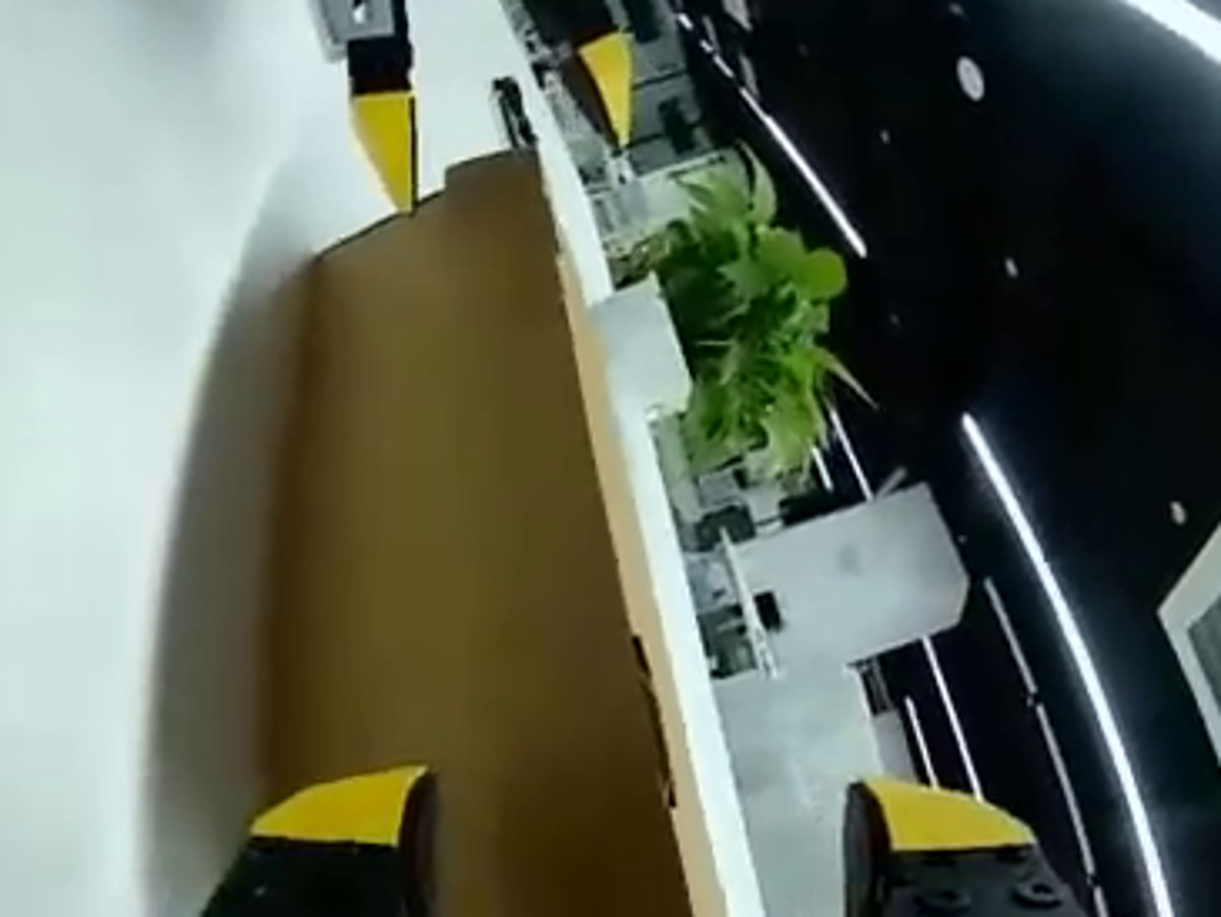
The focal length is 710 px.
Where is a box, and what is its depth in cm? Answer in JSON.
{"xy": [463, 570], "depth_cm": 18.0}
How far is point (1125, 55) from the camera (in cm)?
165.3
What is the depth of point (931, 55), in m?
2.966
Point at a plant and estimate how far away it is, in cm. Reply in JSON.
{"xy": [750, 289], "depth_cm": 73.5}
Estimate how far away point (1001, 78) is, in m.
2.485
